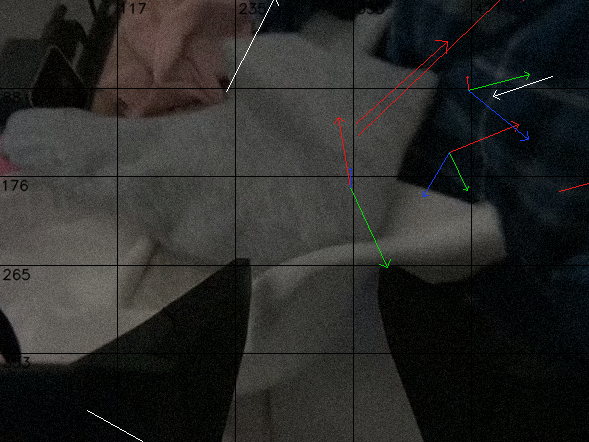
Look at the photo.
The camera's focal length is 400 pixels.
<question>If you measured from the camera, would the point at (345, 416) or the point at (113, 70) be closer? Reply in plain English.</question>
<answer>The point at (345, 416), I think.</answer>
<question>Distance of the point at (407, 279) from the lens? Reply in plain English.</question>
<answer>About 9.3 cm.</answer>
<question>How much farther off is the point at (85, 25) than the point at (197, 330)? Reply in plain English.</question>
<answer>My estimate is 20.9 cm.</answer>
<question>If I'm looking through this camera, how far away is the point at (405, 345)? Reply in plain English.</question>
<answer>The point at (405, 345) sits about 9.0 cm away.</answer>
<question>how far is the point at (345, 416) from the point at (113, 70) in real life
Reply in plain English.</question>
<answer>approx 25.0 cm</answer>
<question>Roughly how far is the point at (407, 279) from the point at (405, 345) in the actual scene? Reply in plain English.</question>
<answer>That's roughly 1.5 cm.</answer>
